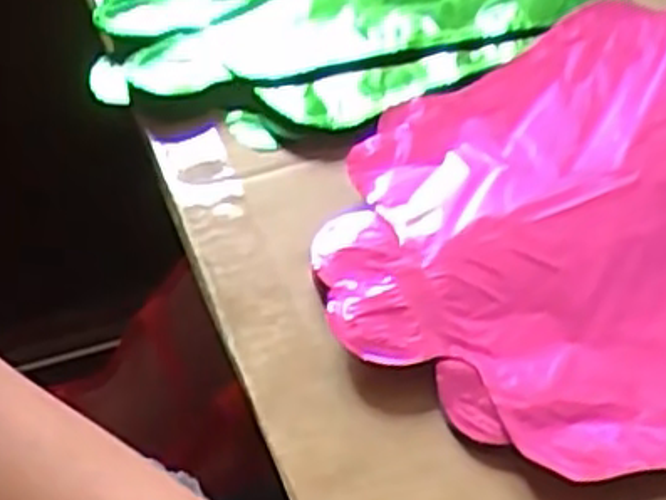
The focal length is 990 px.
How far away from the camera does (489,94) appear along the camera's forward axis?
1.423ft

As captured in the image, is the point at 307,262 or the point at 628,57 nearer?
the point at 307,262

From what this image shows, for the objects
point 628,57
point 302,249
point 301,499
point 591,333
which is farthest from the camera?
point 628,57

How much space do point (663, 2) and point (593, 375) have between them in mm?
238

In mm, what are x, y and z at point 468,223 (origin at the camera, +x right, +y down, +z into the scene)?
(49, -9, 373)

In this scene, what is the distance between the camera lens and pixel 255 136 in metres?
0.428

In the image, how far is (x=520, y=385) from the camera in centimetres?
32.2

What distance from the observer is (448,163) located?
40.0 cm

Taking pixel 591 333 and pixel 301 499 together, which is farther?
pixel 591 333

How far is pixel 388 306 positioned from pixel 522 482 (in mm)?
76

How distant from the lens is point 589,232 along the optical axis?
1.223 ft

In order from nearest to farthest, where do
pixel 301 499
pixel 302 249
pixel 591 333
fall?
pixel 301 499, pixel 591 333, pixel 302 249

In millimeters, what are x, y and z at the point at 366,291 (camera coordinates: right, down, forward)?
(11, 15, 348)

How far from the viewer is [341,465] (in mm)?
312

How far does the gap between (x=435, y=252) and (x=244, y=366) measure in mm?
82

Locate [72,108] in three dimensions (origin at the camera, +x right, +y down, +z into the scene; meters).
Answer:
(-0.122, -0.066, 0.461)

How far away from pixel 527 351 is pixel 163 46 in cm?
24.4

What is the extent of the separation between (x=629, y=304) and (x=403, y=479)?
0.105 m

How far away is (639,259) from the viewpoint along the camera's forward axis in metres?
0.367

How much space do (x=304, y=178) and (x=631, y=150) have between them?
129mm

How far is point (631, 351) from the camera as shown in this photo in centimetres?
33.8

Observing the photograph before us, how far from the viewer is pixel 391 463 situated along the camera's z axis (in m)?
0.313
